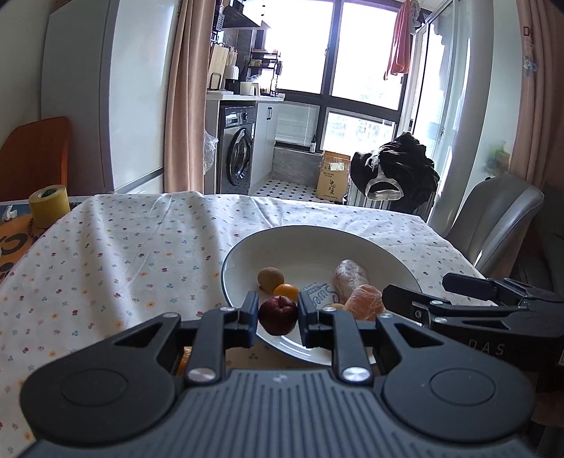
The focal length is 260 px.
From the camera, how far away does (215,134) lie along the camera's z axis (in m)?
1.50

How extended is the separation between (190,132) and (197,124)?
51 mm

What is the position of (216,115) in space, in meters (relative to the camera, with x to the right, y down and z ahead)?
(-0.389, -0.676, 1.426)

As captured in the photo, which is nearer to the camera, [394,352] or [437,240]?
[394,352]

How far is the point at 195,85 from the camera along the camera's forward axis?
103.0cm

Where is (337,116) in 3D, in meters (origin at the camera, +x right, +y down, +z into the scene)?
(0.593, -1.200, 2.593)

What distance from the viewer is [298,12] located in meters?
2.12

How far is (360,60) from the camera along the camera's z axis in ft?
7.20

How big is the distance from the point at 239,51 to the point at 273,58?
1.272ft

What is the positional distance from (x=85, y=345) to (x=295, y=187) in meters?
2.61

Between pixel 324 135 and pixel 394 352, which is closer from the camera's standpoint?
pixel 394 352

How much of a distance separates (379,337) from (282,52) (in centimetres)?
303.3

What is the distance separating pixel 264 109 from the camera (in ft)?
7.11

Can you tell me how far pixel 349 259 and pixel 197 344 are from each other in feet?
0.89

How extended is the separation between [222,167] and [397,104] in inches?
75.16

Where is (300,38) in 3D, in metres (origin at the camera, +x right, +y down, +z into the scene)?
(0.202, -2.050, 2.277)

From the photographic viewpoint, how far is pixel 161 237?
1.102 ft

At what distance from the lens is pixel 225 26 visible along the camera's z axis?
69.15 inches

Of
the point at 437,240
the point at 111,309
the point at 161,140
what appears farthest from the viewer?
the point at 161,140

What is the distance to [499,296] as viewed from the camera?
0.531ft

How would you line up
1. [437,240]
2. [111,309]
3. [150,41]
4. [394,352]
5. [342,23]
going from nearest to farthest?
[394,352] → [111,309] → [437,240] → [150,41] → [342,23]

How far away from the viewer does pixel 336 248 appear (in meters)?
0.33

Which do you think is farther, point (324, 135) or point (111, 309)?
point (324, 135)
